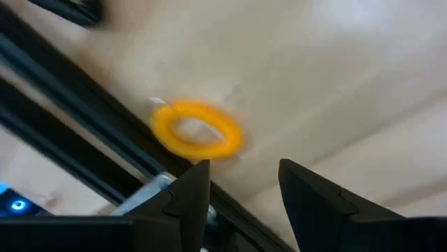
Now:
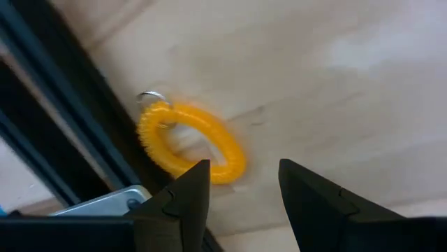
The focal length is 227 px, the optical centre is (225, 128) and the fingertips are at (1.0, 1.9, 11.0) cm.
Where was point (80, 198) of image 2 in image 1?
[125, 195]
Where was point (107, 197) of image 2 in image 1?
[143, 188]
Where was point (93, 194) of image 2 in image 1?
[133, 189]
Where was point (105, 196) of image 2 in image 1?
[141, 188]
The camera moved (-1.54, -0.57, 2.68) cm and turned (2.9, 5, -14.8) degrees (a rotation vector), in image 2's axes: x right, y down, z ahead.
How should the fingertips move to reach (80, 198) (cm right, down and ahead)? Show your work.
Same point in image 1: (125, 195)
Lens distortion: small
Without the rotation = (125, 195) rotated by (-2.9, -5, 14.8) degrees = (82, 179)
Disparity in y = 179 - 198 = -19 px
Pixels from centre = 179 - 128 = 51 px
Depth = (focal length × move down - pixels from centre × move ahead) / disparity = (227 × (-0.57) - 51 × 2.68) / (-19) = (-129.39 - 136.68) / (-19) = -266.07 / (-19) = 14.0 cm
Right of the camera = (x - centre x) × depth / focal length = (80 - 225) × 14.0 / 227 = -8.9 cm
Down from the camera = (y - centre y) × depth / focal length = (198 - 128) × 14.0 / 227 = 4.3 cm
From the fingertips = (right, down, depth) - fingertips = (-8.9, 4.3, 14.0) - (1.0, 1.9, 11.0) = (-9.9, 2.4, 3.0) cm
Between the fingers? no
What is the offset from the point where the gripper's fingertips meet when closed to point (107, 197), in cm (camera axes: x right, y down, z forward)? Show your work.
Same point in image 1: (143, 188)
Lens distortion: small
Without the rotation = (143, 188) rotated by (-2.9, -5, 14.8) degrees = (104, 176)
Disparity in y = 176 - 197 = -21 px
Pixels from centre = 176 - 128 = 48 px
Depth = (focal length × move down - pixels from centre × move ahead) / disparity = (227 × (-0.57) - 48 × 2.68) / (-21) = (-129.39 - 128.64) / (-21) = -258.03 / (-21) = 12.3 cm
Right of the camera = (x - centre x) × depth / focal length = (107 - 225) × 12.3 / 227 = -6.4 cm
Down from the camera = (y - centre y) × depth / focal length = (197 - 128) × 12.3 / 227 = 3.7 cm
From the fingertips = (right, down, depth) - fingertips = (-6.4, 3.7, 12.3) - (1.0, 1.9, 11.0) = (-7.4, 1.8, 1.3) cm
Between the fingers? no
